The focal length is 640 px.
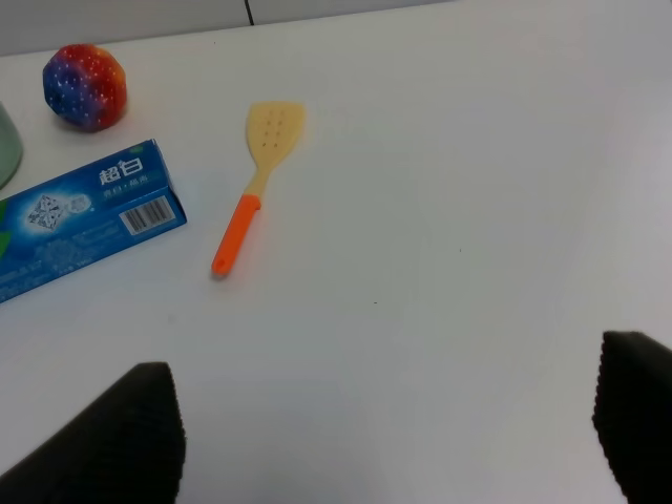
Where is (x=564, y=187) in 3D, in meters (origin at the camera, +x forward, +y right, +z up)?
(0.505, 0.177, 0.051)

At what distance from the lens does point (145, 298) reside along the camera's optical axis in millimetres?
474

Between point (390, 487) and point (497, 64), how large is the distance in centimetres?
40.8

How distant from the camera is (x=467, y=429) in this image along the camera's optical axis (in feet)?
1.279

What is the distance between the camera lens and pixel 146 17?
67.5 cm

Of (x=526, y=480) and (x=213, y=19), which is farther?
(x=213, y=19)

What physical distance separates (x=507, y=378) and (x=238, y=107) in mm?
354

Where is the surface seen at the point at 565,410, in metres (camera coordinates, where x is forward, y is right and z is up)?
(0.394, 0.139, -0.096)

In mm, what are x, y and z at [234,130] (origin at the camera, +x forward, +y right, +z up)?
(584, -94, 111)

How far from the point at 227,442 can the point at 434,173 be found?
0.873 ft

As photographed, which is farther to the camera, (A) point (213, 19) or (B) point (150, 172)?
(A) point (213, 19)

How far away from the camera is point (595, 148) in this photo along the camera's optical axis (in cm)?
52.8

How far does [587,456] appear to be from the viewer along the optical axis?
376 millimetres

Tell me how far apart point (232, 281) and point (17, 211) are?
0.158 m

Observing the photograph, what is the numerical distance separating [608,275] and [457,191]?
5.05 inches

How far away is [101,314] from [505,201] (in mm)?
313

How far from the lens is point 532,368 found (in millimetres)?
412

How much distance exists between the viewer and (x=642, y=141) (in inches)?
20.91

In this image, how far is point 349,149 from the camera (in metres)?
0.548

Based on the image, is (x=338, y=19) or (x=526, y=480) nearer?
(x=526, y=480)

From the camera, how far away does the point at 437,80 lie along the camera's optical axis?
598 millimetres
